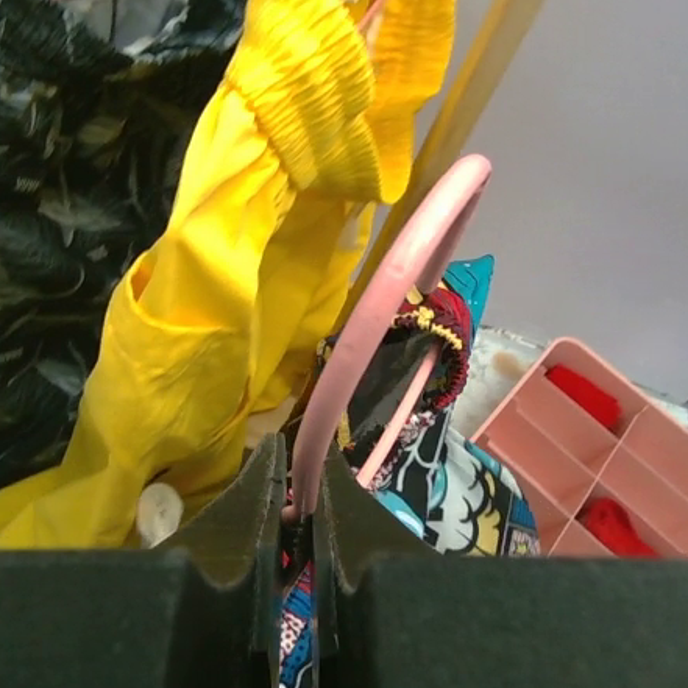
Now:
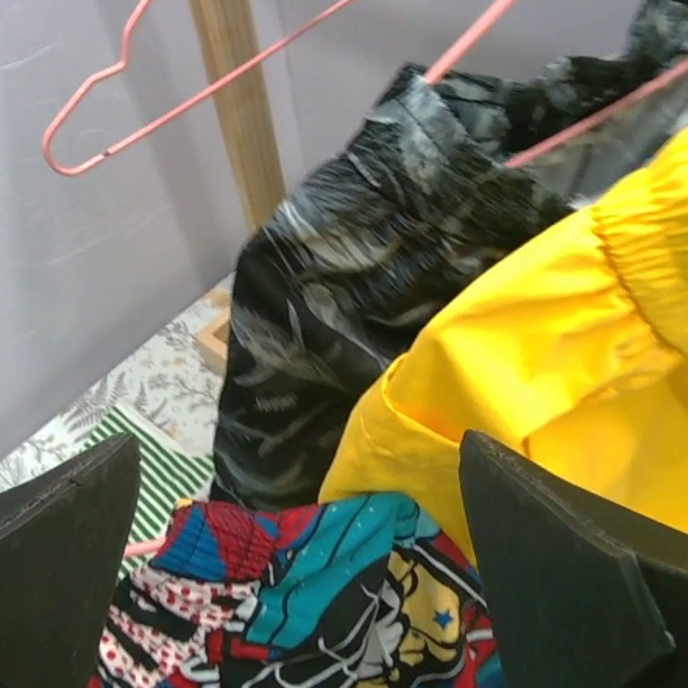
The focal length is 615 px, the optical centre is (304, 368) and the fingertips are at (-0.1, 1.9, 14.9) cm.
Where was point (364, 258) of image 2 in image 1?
out of view
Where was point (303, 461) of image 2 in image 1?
out of view
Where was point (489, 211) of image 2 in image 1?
[21, 34]
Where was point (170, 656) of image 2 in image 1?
out of view
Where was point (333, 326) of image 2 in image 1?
out of view
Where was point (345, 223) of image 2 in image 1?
out of view
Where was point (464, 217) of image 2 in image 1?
[0, 40]
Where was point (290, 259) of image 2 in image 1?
out of view
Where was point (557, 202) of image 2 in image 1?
[89, 33]
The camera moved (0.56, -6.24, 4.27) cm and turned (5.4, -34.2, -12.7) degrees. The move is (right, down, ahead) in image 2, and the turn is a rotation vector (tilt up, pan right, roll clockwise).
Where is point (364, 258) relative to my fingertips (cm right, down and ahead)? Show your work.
Same point in image 1: out of view, so can't triangulate
Depth ≈ 27.8 cm
Right of the camera = (x - centre x) * depth / focal length = (364 - 304) * 27.8 / 615 = 2.7 cm
Down from the camera = (y - centre y) * depth / focal length = (258 - 368) * 27.8 / 615 = -5.0 cm
From the fingertips = (right, down, depth) - fingertips = (2.7, -5.0, 27.8) - (-0.1, 1.9, 14.9) = (2.8, -6.9, 12.9) cm
Between the fingers? no
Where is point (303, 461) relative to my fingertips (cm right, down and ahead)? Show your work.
Same point in image 1: out of view, so can't triangulate
Depth ≈ 38.1 cm
Right of the camera = (x - centre x) * depth / focal length = (303 - 304) * 38.1 / 615 = -0.1 cm
Down from the camera = (y - centre y) * depth / focal length = (461 - 368) * 38.1 / 615 = 5.8 cm
From the fingertips = (right, down, depth) - fingertips = (-0.1, 5.8, 38.1) - (-0.1, 1.9, 14.9) = (0.0, 3.9, 23.2) cm
Between the fingers? no
